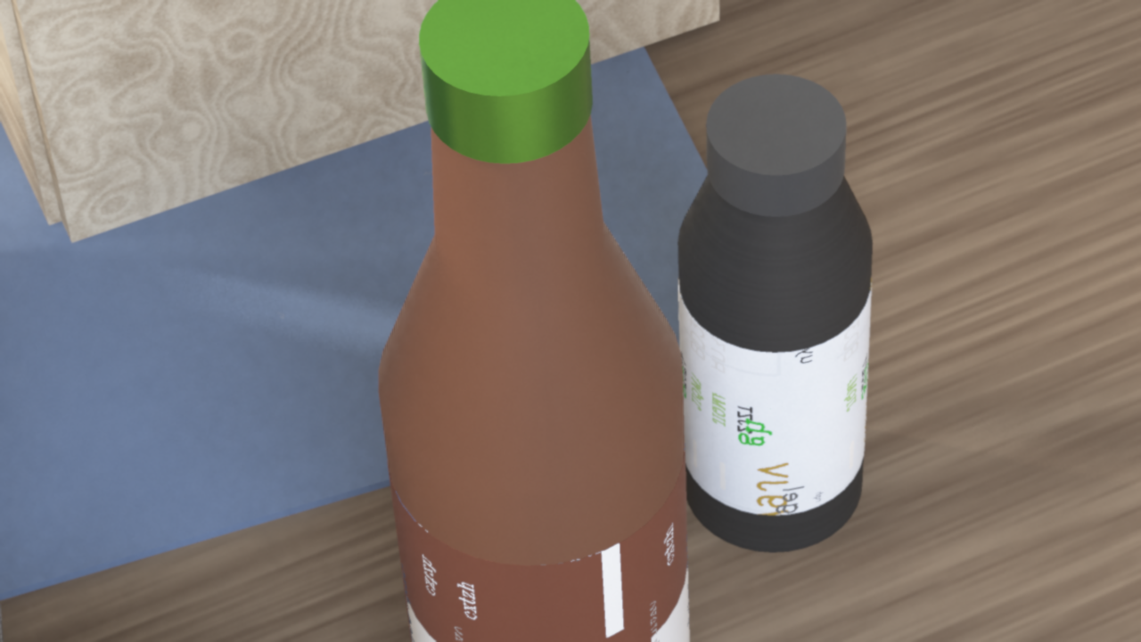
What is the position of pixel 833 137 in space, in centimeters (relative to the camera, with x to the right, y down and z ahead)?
(5.6, -3.9, 71.4)

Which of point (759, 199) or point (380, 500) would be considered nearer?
point (759, 199)

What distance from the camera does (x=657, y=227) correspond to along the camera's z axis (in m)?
0.86

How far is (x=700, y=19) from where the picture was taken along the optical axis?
0.91 metres

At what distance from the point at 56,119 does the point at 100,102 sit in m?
0.01

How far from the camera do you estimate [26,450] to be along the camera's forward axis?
824 mm

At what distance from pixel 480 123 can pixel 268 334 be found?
27.1 centimetres

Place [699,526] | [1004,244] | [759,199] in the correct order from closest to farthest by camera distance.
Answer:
1. [759,199]
2. [699,526]
3. [1004,244]

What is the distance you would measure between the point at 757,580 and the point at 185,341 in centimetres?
16.1

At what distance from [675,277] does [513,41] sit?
0.27 meters

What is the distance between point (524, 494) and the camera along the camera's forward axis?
63.8 centimetres

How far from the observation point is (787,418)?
759 mm

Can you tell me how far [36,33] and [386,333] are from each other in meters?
0.12

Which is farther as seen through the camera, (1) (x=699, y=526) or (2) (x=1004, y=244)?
(2) (x=1004, y=244)

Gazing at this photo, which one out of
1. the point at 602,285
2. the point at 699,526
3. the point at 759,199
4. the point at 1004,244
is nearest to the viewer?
the point at 602,285

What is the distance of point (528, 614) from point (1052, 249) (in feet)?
0.80

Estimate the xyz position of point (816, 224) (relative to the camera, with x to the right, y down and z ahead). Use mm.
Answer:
(53, -21, 723)

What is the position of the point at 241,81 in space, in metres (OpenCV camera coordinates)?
(-0.084, -0.061, 0.853)

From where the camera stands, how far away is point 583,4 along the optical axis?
0.89m

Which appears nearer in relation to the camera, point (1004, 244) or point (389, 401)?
point (389, 401)

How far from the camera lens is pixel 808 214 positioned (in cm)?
72.1

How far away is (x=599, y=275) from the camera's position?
624 mm

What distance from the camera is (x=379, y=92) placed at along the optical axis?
2.875 ft
